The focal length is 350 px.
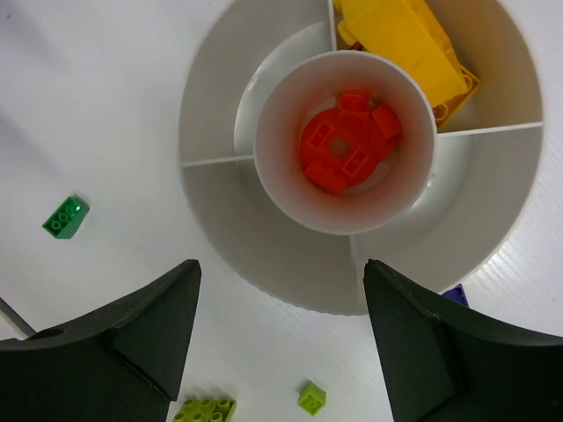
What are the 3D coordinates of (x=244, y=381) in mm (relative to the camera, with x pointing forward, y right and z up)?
(283, -35, -136)

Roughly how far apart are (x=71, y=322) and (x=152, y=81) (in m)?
0.211

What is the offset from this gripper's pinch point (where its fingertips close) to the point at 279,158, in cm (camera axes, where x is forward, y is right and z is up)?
(-0.2, -0.1, 4.6)

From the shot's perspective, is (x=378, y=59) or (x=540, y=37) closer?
(x=378, y=59)

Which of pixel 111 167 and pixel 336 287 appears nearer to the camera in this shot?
pixel 336 287

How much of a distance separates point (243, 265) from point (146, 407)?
80mm

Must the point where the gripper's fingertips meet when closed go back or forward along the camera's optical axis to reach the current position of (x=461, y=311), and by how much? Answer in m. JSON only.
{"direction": "back", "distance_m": 0.062}

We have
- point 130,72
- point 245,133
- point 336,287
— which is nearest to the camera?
point 336,287

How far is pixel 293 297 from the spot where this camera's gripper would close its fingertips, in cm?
1.9

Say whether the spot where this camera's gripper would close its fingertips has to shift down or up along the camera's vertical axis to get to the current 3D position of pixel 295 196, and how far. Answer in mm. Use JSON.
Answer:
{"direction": "up", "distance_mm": 29}

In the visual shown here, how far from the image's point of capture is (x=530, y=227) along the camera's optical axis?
21.9 centimetres

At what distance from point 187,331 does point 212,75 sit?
11.6 centimetres

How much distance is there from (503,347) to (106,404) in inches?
2.96

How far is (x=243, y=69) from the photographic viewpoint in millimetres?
189

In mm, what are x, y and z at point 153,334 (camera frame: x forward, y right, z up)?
(94, -37, -33)

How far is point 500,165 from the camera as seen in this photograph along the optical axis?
0.509 ft

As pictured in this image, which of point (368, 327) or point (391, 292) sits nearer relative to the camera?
point (391, 292)

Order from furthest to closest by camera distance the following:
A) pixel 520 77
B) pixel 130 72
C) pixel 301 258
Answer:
pixel 130 72, pixel 301 258, pixel 520 77

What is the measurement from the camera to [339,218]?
134 mm

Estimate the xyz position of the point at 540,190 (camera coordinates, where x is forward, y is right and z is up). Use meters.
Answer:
(0.214, 0.158, 0.016)

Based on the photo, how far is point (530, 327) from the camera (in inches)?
9.12

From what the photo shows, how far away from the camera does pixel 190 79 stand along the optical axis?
14.9cm

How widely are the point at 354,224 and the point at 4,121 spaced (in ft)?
0.992

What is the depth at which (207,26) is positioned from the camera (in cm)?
23.1

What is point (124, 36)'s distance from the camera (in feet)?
0.797

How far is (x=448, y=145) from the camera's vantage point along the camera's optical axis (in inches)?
8.04
